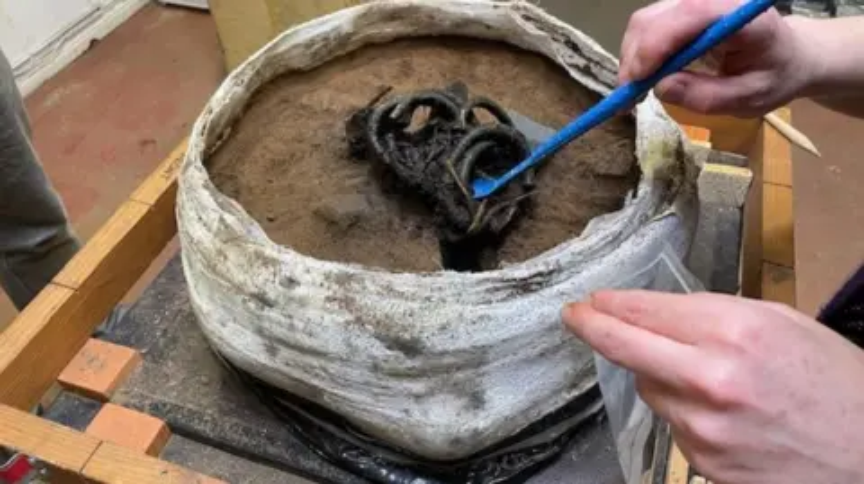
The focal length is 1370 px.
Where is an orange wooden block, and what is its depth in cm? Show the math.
Position in the image: (130, 429)
Opposite edges: (94, 420), (166, 439)
Apparent size = √((166 − 94)² + (439 − 420)²) = 74 px
Physical size ≈ 5.5 cm
Distance = focal length × physical size / apparent size = 1370 × 5.5 / 74 = 101.8 cm
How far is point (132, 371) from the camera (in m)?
1.07
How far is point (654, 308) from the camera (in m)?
0.78
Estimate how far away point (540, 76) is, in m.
1.10
